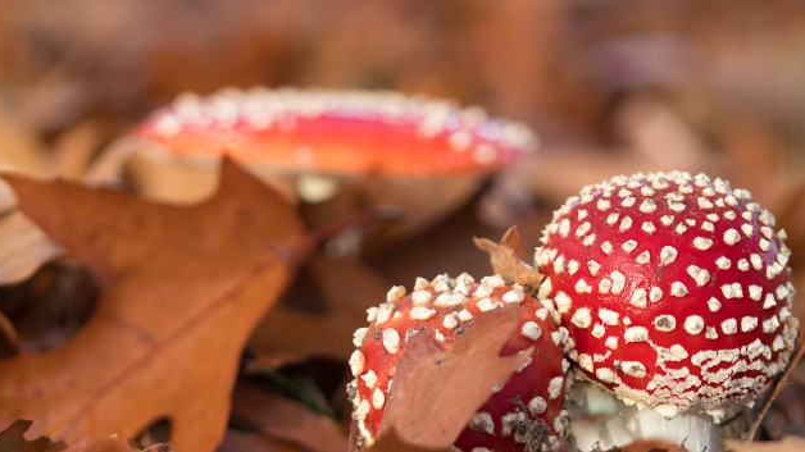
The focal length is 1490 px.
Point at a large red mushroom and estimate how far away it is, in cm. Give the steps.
Location: (667, 307)
Endpoints: (662, 172), (672, 441)
Apparent span = sqrt((672 - 662)^2 + (441 - 172)^2) = 269 px
Real span: about 5.5 cm
Depth = focal length * real span / apparent span = 1490 * 5.5 / 269 = 30.5 cm
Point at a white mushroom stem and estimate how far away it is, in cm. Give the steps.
Location: (637, 425)
Endpoints: (568, 410), (721, 444)
Apparent span = sqrt((721 - 568)^2 + (444 - 410)^2) = 157 px
Real span: about 3.4 cm
Depth = focal length * real span / apparent span = 1490 * 3.4 / 157 = 32.3 cm
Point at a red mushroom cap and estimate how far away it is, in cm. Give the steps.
Location: (339, 131)
Endpoints: (142, 123), (535, 142)
Apparent span = sqrt((535 - 142)^2 + (142 - 123)^2) = 393 px
Real span: about 12.2 cm
Depth = focal length * real span / apparent span = 1490 * 12.2 / 393 = 46.3 cm
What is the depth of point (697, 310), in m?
0.298
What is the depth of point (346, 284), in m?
0.400
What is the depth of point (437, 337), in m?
0.298
